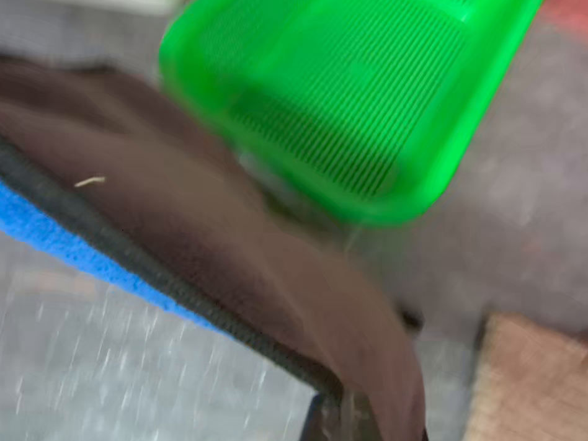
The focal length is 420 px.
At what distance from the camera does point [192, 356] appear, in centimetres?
Point [192, 356] sits about 36.1 centimetres away.
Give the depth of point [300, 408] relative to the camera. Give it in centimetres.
Depth: 34.8 centimetres.
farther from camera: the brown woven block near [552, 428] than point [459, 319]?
no
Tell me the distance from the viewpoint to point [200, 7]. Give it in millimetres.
Its depth is about 381 millimetres.
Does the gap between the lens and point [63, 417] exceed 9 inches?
yes
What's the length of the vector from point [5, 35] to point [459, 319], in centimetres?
Estimated: 54.9 centimetres.
